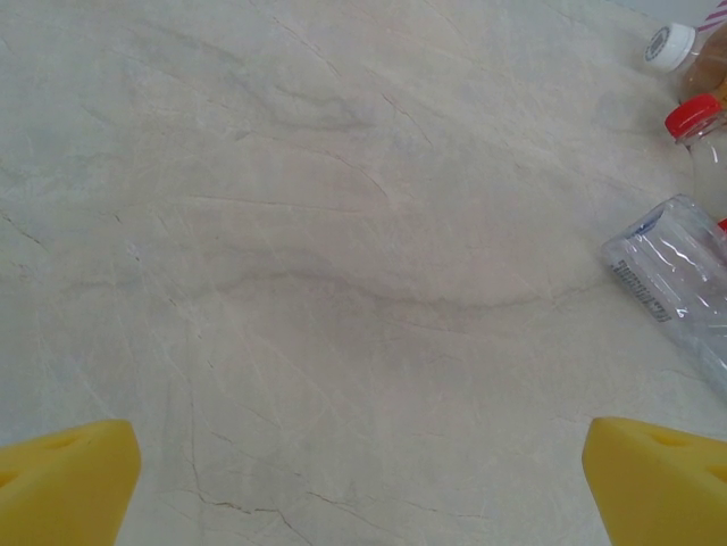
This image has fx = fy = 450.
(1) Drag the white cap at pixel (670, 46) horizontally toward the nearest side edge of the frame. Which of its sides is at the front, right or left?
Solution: Right
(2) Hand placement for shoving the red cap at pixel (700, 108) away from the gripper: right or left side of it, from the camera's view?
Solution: Left
